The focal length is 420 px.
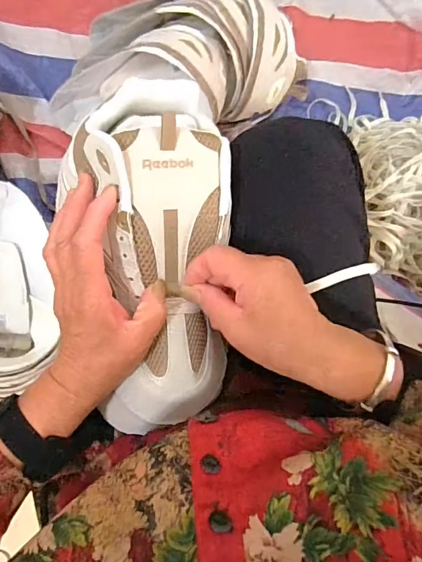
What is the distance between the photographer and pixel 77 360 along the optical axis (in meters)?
0.295

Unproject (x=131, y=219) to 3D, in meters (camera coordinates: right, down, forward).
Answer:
(-0.062, -0.044, 0.306)

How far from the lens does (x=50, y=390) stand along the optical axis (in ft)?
0.965

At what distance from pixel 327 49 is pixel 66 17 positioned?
43.3 centimetres

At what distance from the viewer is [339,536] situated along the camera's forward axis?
20.7cm

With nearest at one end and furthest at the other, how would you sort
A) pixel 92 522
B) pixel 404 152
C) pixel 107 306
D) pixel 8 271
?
pixel 92 522
pixel 107 306
pixel 8 271
pixel 404 152

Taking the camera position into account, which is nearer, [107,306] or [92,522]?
[92,522]

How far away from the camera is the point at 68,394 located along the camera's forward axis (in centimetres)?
29.6

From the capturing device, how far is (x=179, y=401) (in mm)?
321

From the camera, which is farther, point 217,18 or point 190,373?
point 217,18

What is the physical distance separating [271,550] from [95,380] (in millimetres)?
159

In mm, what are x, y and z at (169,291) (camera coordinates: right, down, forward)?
(-36, 10, 334)

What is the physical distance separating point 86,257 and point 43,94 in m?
0.508

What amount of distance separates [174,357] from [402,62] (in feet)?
2.132

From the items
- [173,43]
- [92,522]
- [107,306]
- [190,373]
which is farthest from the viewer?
[173,43]

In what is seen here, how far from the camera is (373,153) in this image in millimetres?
648

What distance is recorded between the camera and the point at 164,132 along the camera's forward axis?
0.303 metres

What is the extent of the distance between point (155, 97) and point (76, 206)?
12.0 cm

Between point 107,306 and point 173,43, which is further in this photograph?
point 173,43

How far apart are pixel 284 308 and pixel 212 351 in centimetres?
9.4

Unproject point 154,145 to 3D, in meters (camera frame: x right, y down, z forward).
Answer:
(-0.044, -0.097, 0.305)

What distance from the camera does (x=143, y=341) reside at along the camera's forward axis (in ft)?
1.002

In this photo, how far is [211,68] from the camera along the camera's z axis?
569 millimetres
